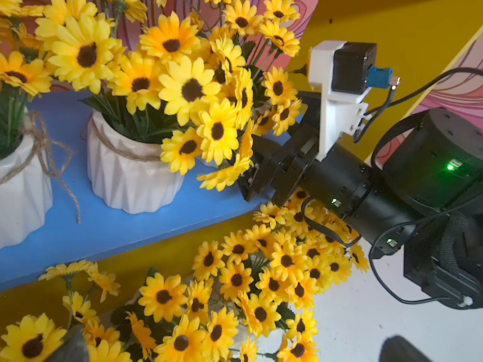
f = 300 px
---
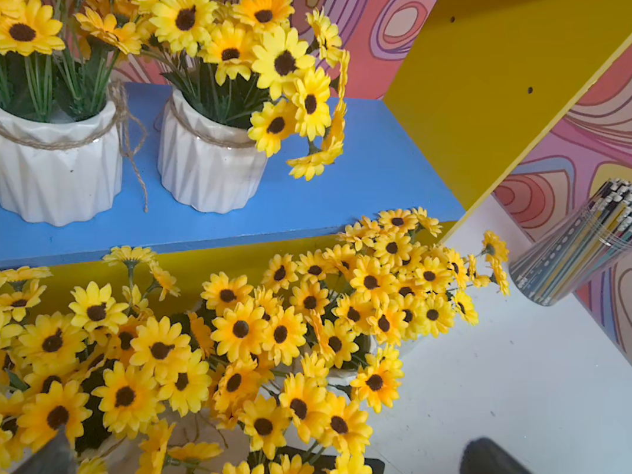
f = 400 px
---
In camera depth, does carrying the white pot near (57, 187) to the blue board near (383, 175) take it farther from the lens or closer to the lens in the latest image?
Farther
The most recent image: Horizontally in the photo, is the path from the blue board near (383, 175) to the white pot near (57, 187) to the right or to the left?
Left
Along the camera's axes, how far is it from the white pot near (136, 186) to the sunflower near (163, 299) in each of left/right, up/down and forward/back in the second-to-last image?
Right by 2.6 cm, then down by 8.4 cm, then back by 1.3 cm
